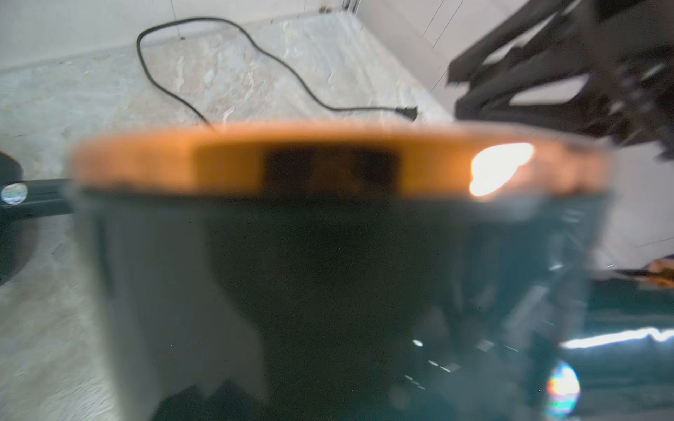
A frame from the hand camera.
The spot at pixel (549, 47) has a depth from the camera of 12.8 cm.
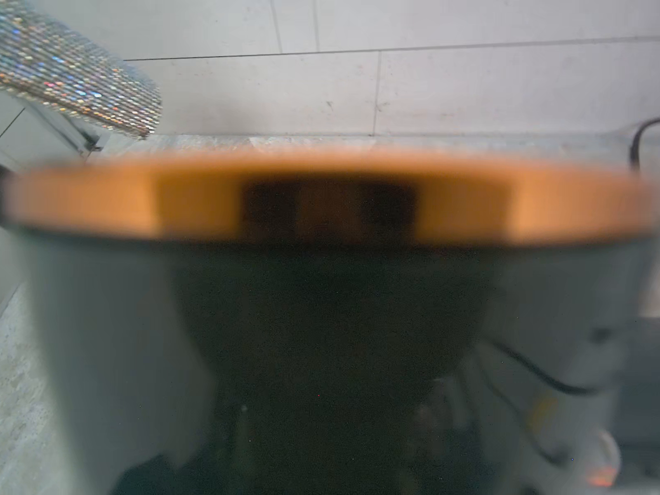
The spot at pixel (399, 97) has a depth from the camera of 29.7 cm.
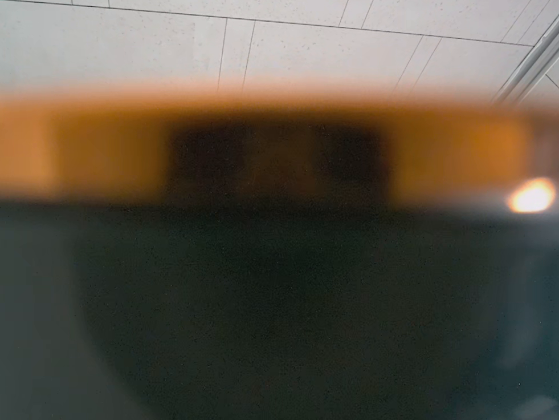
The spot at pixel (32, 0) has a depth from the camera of 43.4 cm.
